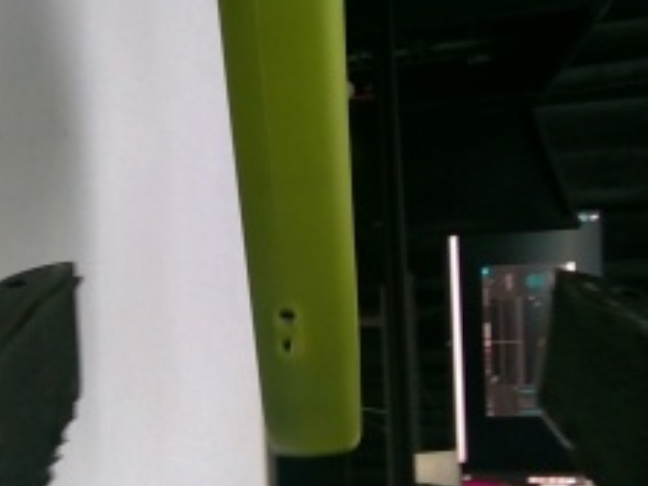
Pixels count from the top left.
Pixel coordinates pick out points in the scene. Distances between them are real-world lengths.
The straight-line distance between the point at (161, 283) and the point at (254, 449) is 19 cm.
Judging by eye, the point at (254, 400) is 43 cm from the camera.
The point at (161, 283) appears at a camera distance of 28 cm.
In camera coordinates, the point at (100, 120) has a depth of 23 cm.
